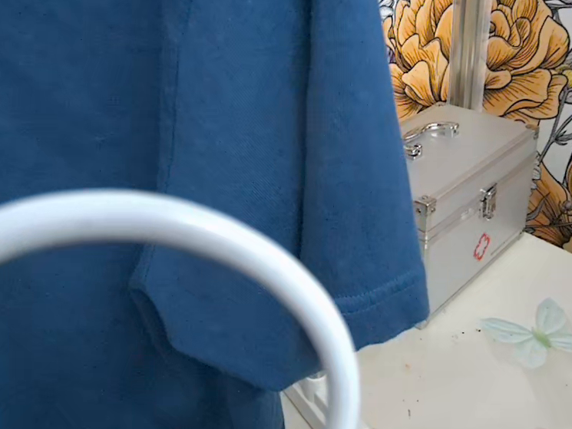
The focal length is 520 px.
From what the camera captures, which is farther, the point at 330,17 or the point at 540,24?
the point at 540,24

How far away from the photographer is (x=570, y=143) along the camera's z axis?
0.71 m

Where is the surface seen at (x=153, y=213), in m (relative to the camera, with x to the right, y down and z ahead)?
(-0.015, 0.000, 0.061)

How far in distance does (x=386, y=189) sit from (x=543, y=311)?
1.746 feet

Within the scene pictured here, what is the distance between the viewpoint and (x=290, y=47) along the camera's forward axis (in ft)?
0.57

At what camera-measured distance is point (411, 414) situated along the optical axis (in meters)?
0.53

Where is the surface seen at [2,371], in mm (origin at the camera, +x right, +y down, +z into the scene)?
(-145, 76, 276)

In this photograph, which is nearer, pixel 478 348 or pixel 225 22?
pixel 225 22

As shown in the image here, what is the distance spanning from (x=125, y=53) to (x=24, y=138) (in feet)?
0.20

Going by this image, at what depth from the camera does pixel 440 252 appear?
58.3 cm

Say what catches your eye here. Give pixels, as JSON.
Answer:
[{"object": "white hanger", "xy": [84, 218]}]

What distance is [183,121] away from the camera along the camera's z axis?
178 mm

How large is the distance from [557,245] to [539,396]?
1.104ft

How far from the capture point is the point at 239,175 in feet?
0.60

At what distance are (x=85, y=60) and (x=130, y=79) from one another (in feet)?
0.06

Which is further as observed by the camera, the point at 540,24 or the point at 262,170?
the point at 540,24

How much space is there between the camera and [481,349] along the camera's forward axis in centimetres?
58.4

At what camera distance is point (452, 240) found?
596 mm
